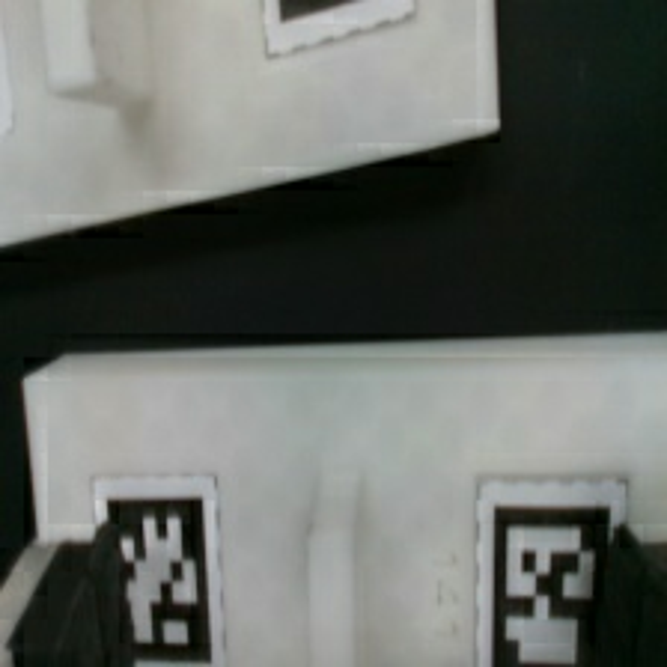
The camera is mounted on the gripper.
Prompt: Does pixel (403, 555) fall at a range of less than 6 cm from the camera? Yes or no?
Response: No

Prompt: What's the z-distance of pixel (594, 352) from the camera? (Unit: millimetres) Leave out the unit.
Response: 81

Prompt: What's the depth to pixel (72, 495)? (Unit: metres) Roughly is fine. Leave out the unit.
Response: 0.08

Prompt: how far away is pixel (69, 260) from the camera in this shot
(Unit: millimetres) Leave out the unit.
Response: 101

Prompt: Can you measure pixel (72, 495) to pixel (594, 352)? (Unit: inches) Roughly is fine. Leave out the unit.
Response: 4

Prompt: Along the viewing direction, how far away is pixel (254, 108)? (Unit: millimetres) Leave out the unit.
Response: 82

